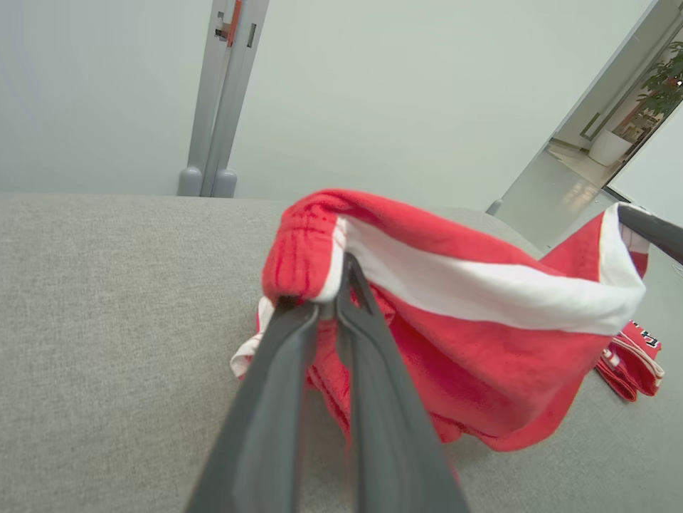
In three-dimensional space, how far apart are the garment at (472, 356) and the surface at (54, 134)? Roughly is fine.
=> ~64 centimetres.
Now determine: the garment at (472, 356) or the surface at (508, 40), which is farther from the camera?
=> The surface at (508, 40).
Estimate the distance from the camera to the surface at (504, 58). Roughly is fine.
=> ~79 centimetres.
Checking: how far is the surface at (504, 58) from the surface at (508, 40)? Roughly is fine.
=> ~4 centimetres.
